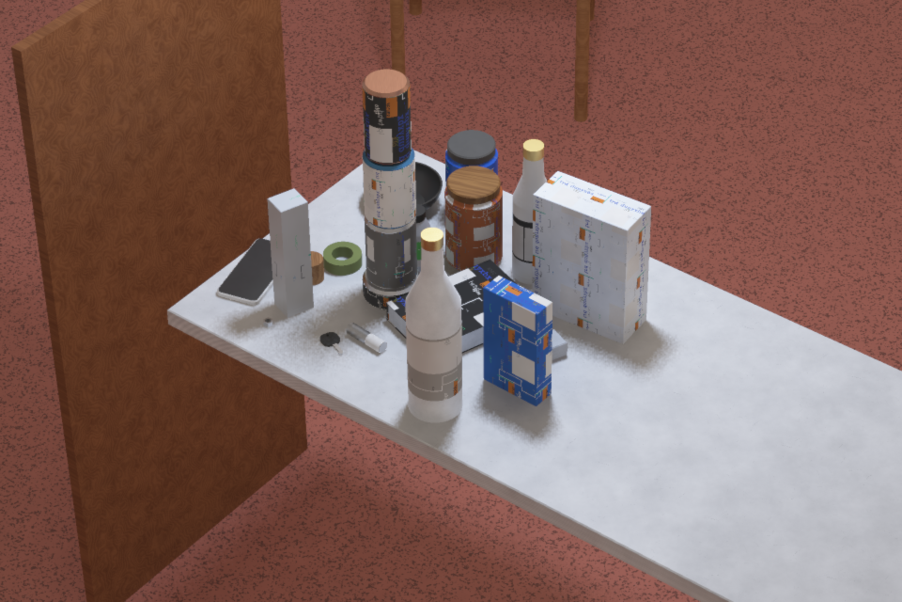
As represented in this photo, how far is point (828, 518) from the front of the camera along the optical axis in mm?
3627

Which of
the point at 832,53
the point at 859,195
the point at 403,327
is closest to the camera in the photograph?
the point at 403,327

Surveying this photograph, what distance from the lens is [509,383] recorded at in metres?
3.819

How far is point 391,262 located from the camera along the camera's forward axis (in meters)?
3.921

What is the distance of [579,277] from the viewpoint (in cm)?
388.5

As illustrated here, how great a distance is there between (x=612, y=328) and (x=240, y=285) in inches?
21.83

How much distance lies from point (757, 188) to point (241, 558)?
143.2 cm

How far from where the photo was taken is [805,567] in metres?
3.557

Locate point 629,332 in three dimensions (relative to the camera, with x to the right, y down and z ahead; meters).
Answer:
(0.257, 0.045, 3.915)

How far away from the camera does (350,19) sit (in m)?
6.004

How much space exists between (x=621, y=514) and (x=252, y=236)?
1106mm

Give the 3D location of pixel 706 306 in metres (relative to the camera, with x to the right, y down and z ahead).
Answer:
(0.372, 0.008, 3.974)

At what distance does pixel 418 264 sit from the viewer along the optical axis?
402.6 centimetres

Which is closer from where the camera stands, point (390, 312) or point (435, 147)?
point (390, 312)

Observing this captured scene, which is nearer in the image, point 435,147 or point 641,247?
point 641,247

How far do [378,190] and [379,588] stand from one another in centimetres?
103.0

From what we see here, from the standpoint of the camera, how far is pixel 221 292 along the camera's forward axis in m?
3.999

